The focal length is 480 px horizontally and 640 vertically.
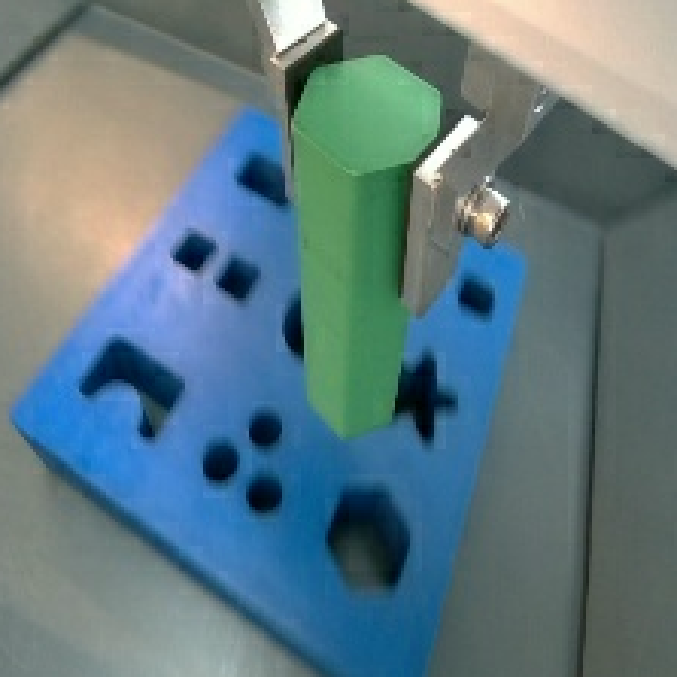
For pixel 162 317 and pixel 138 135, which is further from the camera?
pixel 138 135

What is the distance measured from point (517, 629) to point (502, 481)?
0.223 feet

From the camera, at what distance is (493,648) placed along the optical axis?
27.0 centimetres

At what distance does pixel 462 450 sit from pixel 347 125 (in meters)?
0.187

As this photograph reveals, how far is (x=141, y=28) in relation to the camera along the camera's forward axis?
0.481 metres

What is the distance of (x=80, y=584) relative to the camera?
262 mm

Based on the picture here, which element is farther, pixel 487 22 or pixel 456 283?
pixel 456 283

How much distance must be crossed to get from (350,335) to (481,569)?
0.652 ft

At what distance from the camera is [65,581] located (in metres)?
0.262

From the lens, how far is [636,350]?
33.6 cm

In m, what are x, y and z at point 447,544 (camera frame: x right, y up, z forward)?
(0.056, -0.079, 0.243)

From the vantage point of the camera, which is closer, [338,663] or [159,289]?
[338,663]

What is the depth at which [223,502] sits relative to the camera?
23.9cm

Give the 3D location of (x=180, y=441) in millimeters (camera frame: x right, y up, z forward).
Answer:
(-83, -41, 250)

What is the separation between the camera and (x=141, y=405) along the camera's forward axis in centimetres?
25.7

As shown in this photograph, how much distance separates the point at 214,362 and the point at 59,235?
0.598 feet

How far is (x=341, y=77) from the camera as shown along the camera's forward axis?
0.122 m

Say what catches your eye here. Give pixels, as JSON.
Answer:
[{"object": "blue block", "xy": [144, 396]}]
